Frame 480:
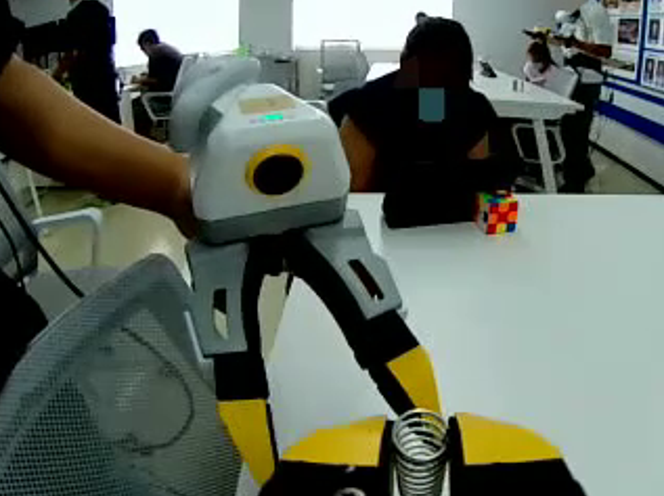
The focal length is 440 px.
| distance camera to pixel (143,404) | 326 millimetres |
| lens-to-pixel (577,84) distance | 2171 millimetres |
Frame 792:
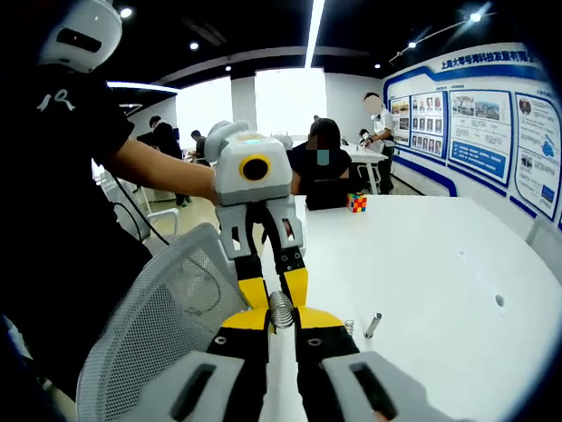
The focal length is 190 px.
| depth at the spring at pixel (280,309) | 114 millimetres |
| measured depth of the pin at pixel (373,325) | 225 millimetres |
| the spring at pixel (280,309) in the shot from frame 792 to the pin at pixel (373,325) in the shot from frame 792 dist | 206 millimetres |
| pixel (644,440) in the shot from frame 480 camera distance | 297 millimetres |
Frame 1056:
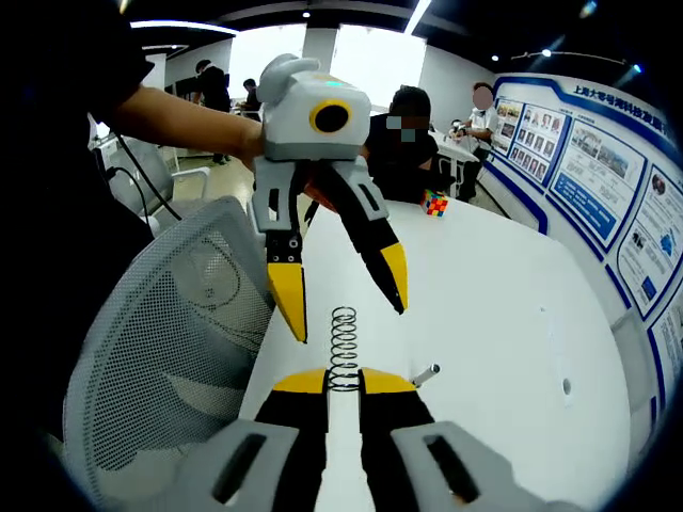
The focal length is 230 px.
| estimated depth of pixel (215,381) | 244 millimetres |
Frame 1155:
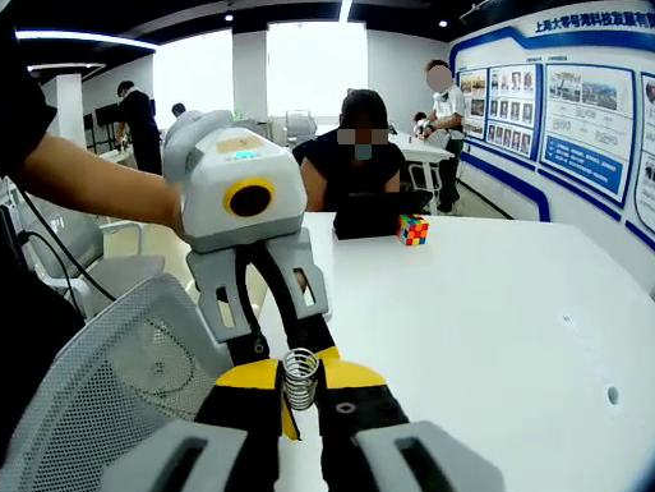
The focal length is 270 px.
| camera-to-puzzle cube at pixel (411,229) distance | 602 millimetres |
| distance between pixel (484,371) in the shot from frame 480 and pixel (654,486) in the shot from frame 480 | 207 millimetres |
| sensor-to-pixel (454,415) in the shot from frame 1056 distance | 226 millimetres |
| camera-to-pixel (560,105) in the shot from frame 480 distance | 1952 millimetres |
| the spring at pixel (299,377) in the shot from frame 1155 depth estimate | 111 millimetres |
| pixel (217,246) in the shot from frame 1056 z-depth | 256 millimetres |
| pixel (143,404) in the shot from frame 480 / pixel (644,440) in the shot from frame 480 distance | 430 millimetres |
